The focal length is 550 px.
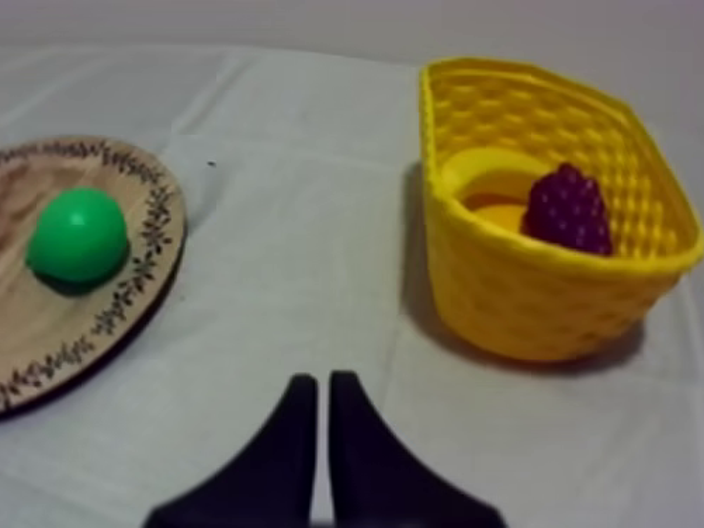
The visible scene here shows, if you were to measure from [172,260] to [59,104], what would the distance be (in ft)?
1.011

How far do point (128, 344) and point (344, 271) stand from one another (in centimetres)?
15.0

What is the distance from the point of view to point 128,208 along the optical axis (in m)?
0.389

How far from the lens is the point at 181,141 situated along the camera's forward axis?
46.9 cm

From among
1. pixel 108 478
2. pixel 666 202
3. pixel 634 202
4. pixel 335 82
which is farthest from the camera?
pixel 335 82

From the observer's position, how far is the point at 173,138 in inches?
18.52

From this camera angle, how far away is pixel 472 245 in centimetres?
26.3

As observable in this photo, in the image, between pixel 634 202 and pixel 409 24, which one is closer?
pixel 634 202

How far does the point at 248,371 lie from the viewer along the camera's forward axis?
307mm

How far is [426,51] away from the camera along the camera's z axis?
1.947 ft

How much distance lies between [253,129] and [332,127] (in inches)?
2.87

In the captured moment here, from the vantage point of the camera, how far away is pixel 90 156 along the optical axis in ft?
1.425

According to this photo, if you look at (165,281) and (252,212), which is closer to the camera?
(165,281)

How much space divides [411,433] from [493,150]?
0.236m

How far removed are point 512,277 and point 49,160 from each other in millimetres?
402

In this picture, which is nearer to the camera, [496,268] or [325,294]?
[496,268]

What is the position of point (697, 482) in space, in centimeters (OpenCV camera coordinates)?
(21.4, 13.4, 26.8)

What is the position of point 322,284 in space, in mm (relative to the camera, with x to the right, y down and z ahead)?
(-19, 13, 361)

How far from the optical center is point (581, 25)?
53.6 cm

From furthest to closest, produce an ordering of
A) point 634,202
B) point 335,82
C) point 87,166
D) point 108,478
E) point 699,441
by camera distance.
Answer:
point 335,82
point 87,166
point 634,202
point 699,441
point 108,478

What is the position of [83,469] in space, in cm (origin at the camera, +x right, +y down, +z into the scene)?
(-14.2, 10.9, 25.0)

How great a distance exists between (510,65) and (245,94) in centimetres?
27.4

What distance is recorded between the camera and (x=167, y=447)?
0.267 m
